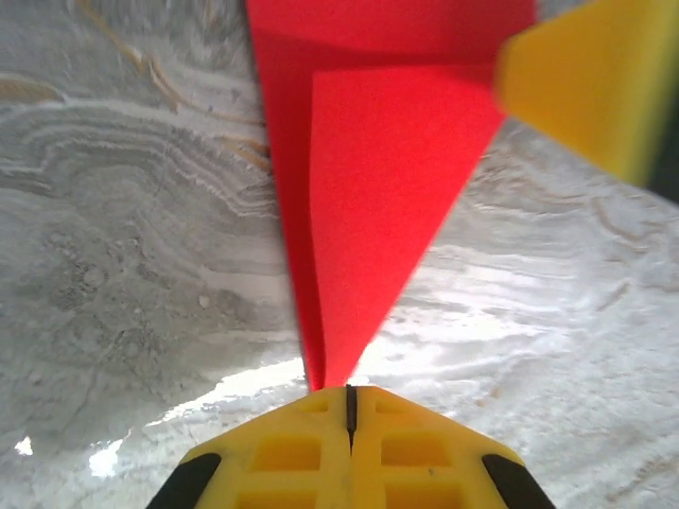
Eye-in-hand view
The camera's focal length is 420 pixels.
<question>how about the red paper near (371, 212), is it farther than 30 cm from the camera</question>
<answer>nope</answer>
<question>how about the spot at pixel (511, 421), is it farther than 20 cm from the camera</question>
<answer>nope</answer>
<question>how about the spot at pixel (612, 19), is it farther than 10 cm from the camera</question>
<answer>nope</answer>
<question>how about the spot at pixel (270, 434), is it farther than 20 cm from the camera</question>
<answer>nope</answer>
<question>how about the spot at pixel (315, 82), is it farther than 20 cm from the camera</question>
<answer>nope</answer>
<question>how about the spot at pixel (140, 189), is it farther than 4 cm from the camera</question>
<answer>yep</answer>
